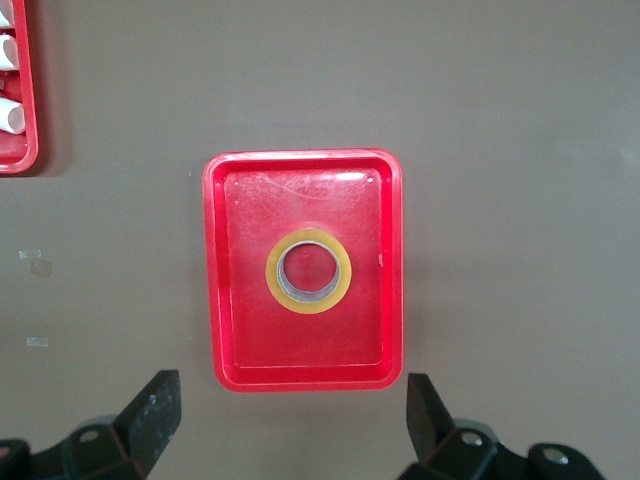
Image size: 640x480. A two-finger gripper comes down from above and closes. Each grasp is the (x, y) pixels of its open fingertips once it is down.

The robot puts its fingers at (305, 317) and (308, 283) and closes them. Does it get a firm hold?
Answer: Yes

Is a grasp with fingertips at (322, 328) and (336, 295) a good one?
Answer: No

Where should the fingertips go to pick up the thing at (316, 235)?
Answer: [[327, 272], [356, 278]]

